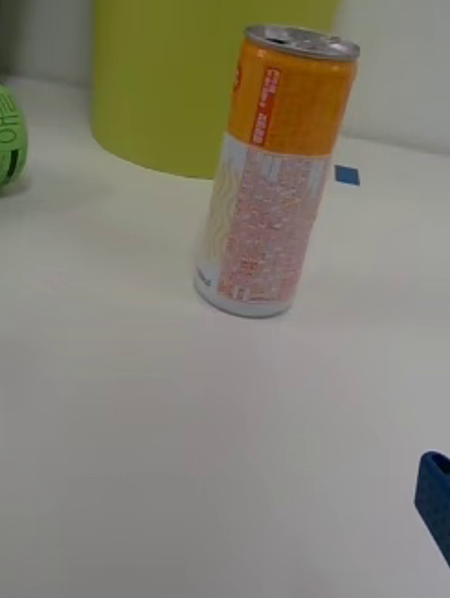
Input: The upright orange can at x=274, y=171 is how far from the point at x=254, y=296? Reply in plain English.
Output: Measured point to point, the point at x=254, y=296 and the upright orange can at x=274, y=171 are 2.6 inches apart.
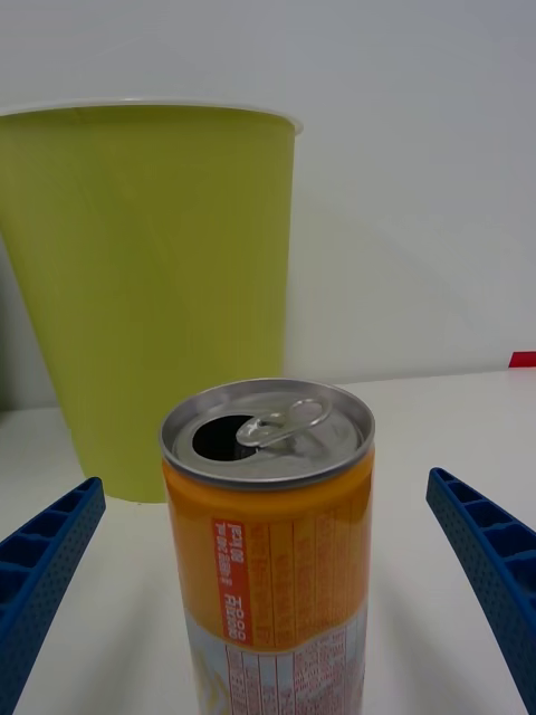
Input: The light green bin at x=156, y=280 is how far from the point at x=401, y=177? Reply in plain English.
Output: Measured point to point, the point at x=401, y=177 and the light green bin at x=156, y=280 are 11.0 inches apart.
